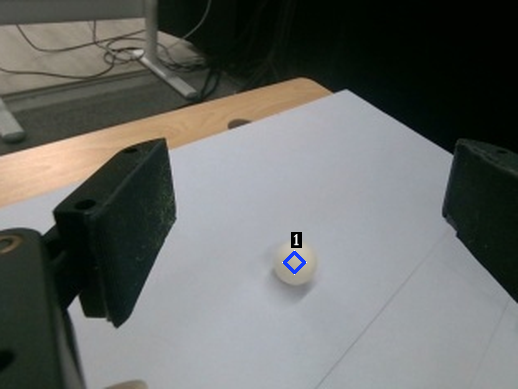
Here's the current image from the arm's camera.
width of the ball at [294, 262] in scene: 0.039 m
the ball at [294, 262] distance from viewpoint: 0.318 m
